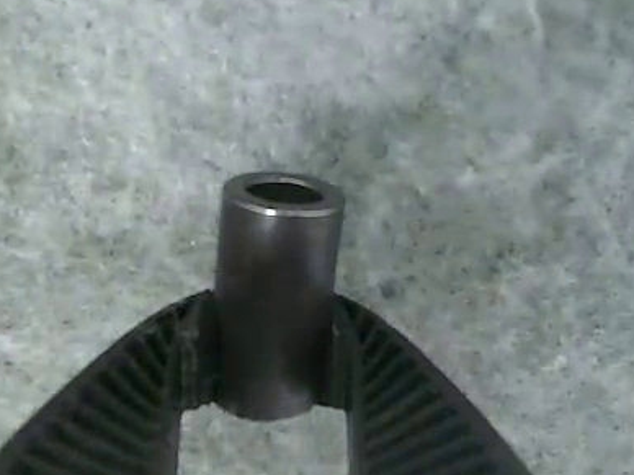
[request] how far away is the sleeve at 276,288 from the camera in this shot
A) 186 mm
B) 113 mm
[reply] B)
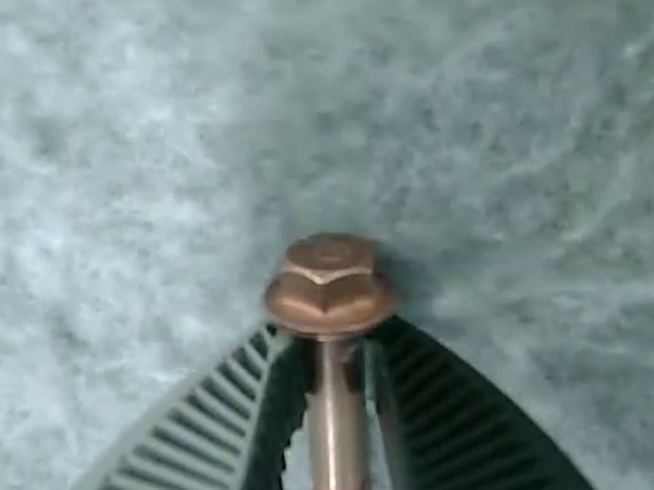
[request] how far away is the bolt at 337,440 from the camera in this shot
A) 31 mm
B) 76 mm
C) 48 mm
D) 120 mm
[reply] D)
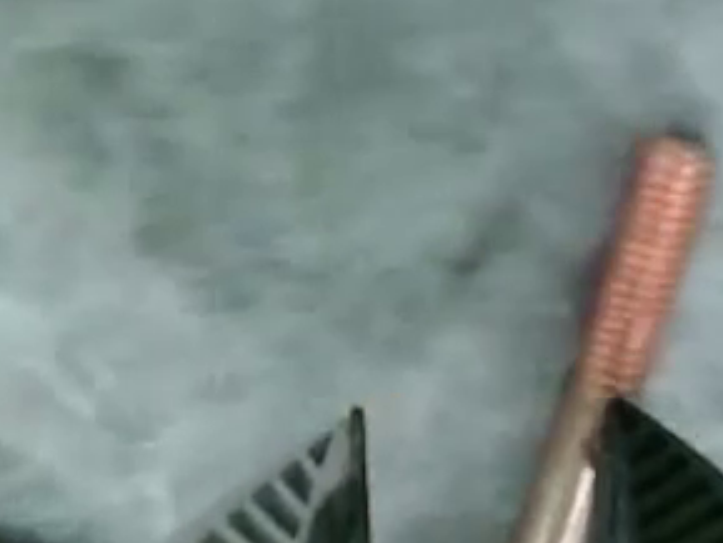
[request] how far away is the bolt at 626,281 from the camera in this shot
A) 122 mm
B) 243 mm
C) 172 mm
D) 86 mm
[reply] A)
